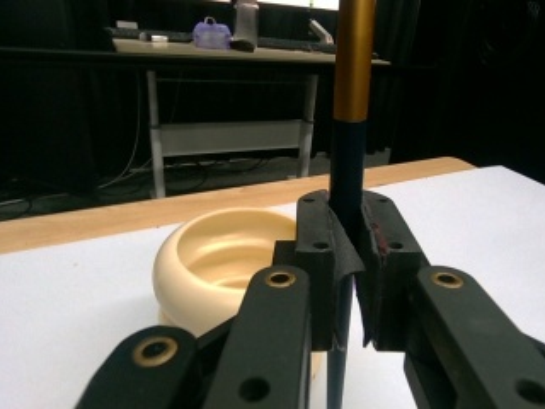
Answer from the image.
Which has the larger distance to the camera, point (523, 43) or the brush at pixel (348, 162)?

Point (523, 43) lies farther out.

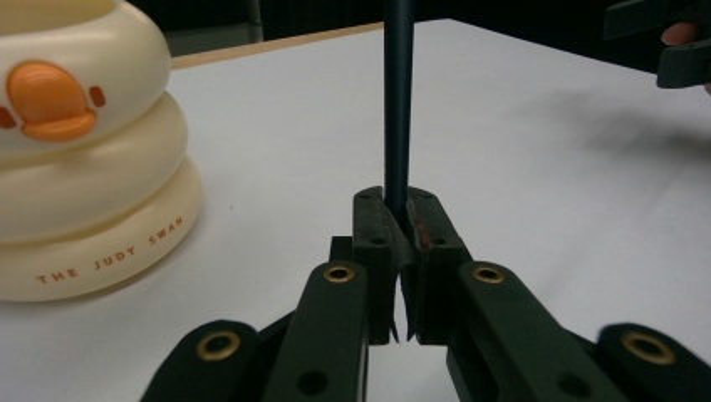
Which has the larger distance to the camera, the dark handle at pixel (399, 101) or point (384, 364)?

Point (384, 364) lies farther out.

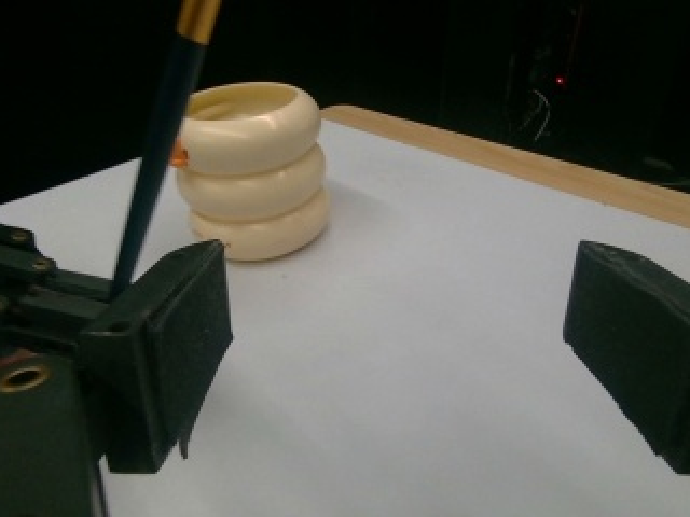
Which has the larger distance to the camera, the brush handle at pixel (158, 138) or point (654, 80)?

Point (654, 80) lies farther out.

